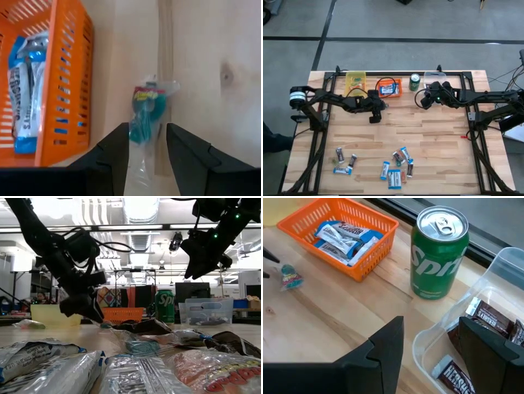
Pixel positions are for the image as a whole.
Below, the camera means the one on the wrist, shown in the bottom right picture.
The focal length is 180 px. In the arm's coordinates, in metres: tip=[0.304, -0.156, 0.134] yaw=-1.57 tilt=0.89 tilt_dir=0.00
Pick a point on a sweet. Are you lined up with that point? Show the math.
Sweet: pixel (290, 276)
Going straight down, the gripper lands at: (427, 366)
Gap right in the picture ≈ -0.209 m
Gap up in the picture ≈ 0.127 m
Picture right, in the arm's axes = (cos(yaw), sin(yaw)) = (cos(-1.57), sin(-1.57)) = (0.001, -1.000)
Picture up, in the arm's axes = (-sin(yaw), cos(yaw)) = (1.000, 0.001)
Move = gap right × picture right + gap up × picture up = -0.209 × (0.001, -1.000) + 0.127 × (1.000, 0.001) = (0.127, 0.209) m
New position = tip + move = (0.304, -0.156) + (0.127, 0.209) = (0.431, 0.053) m
Length of the move = √(0.127² + 0.209²) = 0.245 m
Lined up (within 0.02 m)? 0.245 ≥ 0.02, so no
